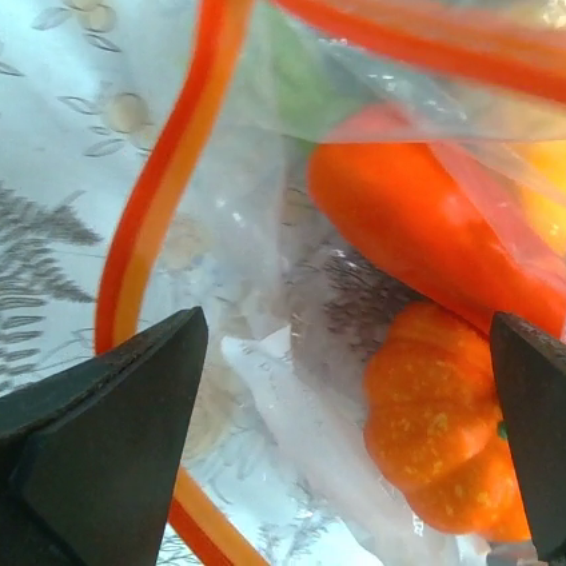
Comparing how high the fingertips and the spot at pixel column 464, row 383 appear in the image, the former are higher.
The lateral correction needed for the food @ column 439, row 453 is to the right.
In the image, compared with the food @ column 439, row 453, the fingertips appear higher.
